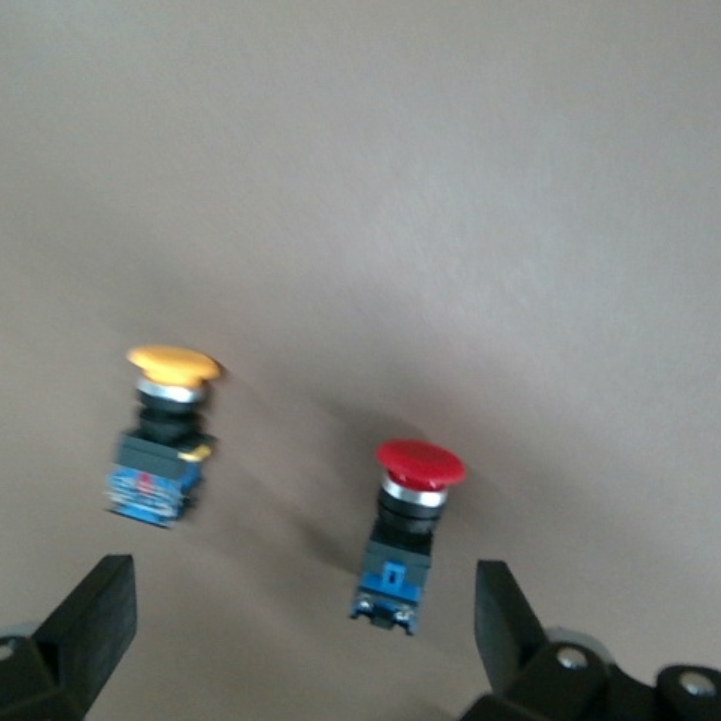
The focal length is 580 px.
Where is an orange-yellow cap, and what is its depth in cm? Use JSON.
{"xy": [171, 365], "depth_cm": 26.2}
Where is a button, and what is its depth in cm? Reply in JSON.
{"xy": [406, 526], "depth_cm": 25.0}
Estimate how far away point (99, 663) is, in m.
0.128
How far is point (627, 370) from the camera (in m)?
0.259
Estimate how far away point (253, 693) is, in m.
0.303
